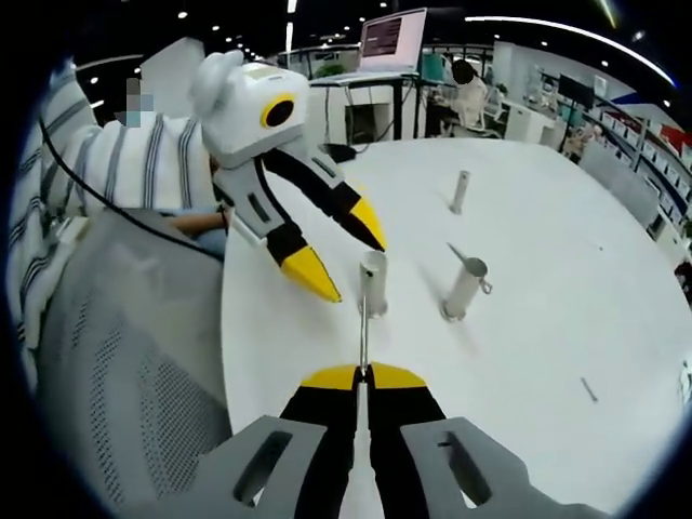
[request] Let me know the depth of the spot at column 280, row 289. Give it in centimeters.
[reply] About 22.6 cm.
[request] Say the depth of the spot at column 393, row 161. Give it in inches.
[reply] About 16.6 in.
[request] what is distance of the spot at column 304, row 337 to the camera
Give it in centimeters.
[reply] About 19.0 cm.
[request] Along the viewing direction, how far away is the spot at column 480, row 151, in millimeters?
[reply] About 482 mm.
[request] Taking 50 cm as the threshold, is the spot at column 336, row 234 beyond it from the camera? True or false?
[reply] False.
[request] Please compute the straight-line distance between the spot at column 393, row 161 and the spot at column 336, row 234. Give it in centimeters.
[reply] About 23.9 cm.
